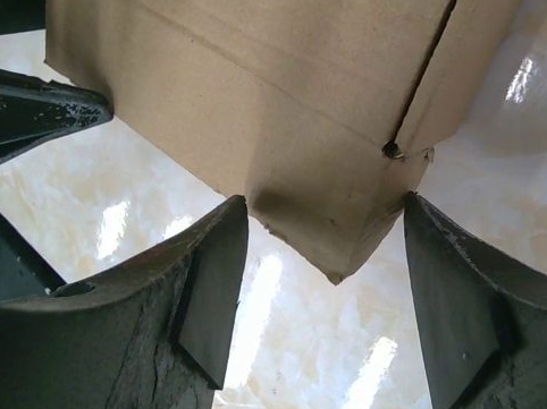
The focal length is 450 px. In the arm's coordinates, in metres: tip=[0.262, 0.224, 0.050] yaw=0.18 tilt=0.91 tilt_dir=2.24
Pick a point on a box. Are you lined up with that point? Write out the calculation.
Box: at (294, 27)
Spot straight below the gripper: (327, 204)
Error right in the picture ≈ -0.001 m
Error up in the picture ≈ 0.056 m
Picture right, in the arm's axes = (cos(yaw), sin(yaw)) = (cos(0.18), sin(0.18)) = (0.984, 0.179)
Picture up, in the arm's axes = (-sin(yaw), cos(yaw)) = (-0.179, 0.984)
Move = error right × picture right + error up × picture up = -0.001 × (0.984, 0.179) + 0.056 × (-0.179, 0.984) = (-0.011, 0.055) m
New position = tip + move = (0.262, 0.224) + (-0.011, 0.055) = (0.251, 0.279) m
Length of the move = √((-0.011)² + 0.055²) = 0.056 m
Lined up (within 0.02 m)? 0.056 ≥ 0.02, so no
